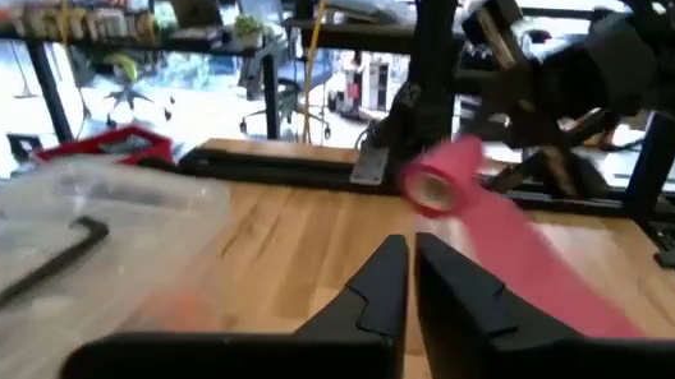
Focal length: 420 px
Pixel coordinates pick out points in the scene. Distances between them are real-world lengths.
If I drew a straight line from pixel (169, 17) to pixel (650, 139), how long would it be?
It comes to 101 inches.

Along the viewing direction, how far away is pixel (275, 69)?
Its depth is about 92 inches.

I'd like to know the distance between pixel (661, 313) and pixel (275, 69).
Straight line: 86 inches.

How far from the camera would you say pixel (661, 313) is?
Somewhere near 18 inches.

